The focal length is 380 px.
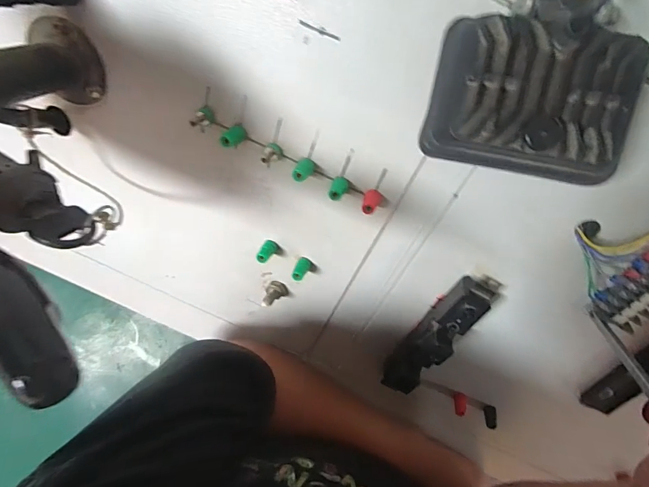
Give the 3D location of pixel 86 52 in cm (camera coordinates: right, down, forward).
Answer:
(-17.3, -13.9, 29.3)

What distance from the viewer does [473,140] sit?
7.57 inches

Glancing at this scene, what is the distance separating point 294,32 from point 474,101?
12.8 cm

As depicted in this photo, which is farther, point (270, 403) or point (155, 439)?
point (270, 403)

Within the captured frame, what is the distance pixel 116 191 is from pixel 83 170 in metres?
0.031

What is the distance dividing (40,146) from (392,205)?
0.277 m

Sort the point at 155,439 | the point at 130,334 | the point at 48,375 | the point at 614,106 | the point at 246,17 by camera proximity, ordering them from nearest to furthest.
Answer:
the point at 48,375 < the point at 614,106 < the point at 155,439 < the point at 246,17 < the point at 130,334

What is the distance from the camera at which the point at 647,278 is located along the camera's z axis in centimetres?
24.5

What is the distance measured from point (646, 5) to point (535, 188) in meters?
0.120

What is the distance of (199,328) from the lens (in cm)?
43.5

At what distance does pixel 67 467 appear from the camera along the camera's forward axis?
19.6cm

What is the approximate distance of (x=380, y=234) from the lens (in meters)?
0.314

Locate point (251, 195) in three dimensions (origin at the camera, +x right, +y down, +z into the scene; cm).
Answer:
(-6.1, -4.0, 32.7)

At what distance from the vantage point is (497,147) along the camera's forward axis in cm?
19.2

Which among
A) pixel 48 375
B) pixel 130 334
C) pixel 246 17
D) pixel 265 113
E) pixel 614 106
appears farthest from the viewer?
pixel 130 334

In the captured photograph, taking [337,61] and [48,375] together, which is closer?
[48,375]

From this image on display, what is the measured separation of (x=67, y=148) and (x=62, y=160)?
0.012 metres

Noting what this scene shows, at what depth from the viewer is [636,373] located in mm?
217

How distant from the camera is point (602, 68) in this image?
17.4 cm

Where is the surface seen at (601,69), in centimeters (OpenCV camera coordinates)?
(13.4, -8.4, 17.5)

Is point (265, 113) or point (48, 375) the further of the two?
point (265, 113)

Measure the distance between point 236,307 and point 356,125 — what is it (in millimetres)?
236

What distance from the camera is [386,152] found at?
0.272 meters
